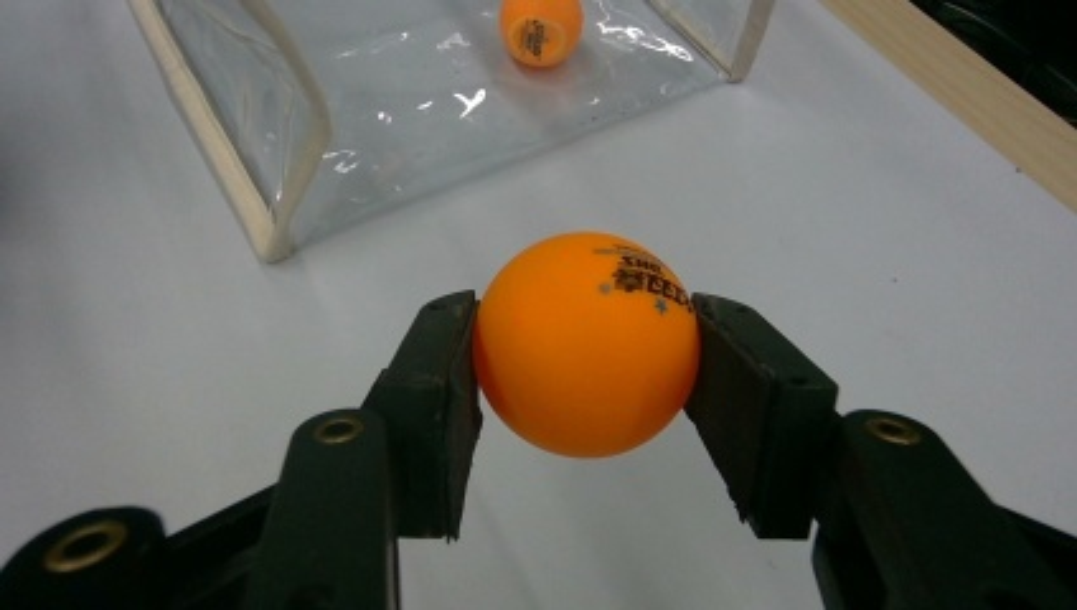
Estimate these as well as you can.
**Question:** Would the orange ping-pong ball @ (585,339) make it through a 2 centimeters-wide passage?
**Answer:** no

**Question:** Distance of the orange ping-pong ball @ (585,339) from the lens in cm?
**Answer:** 7.9 centimeters

